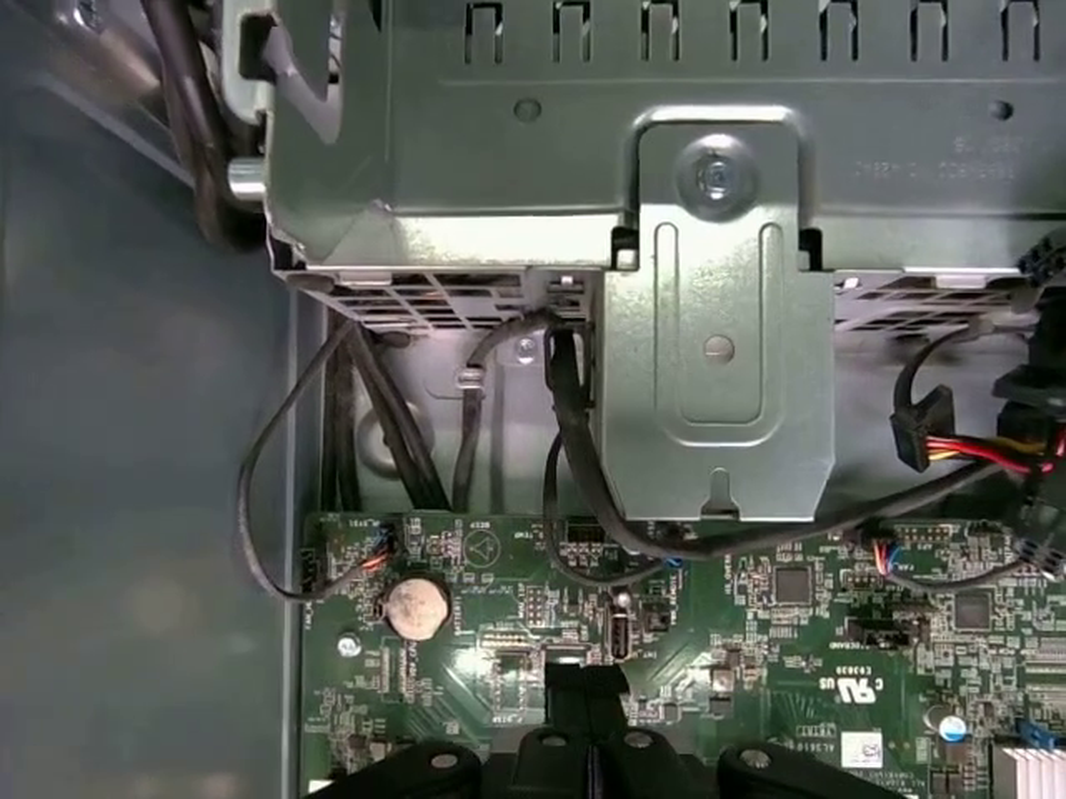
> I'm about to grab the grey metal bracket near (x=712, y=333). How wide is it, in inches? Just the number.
1.9
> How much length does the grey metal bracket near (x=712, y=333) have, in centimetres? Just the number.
8.2
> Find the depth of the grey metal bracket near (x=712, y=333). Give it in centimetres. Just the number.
13.7
